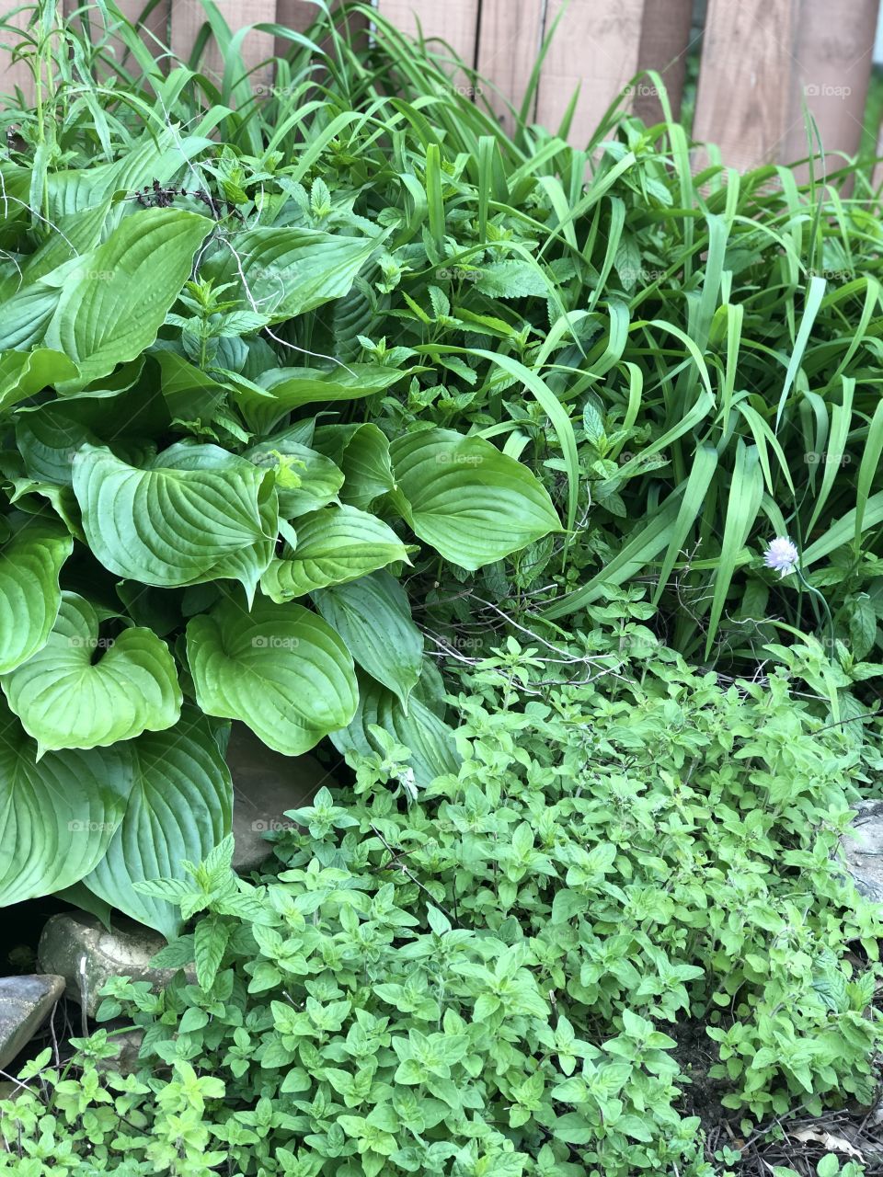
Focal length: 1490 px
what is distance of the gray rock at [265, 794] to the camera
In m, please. About 1.494 m.
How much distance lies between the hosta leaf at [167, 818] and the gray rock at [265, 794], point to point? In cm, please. About 14.0 cm.
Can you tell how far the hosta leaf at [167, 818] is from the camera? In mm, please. Estimated at 1377 mm.
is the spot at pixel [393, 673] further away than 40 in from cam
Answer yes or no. Yes
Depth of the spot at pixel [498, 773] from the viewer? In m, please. The spot at pixel [498, 773] sits about 1.315 m away.
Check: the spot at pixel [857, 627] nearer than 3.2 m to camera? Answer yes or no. Yes
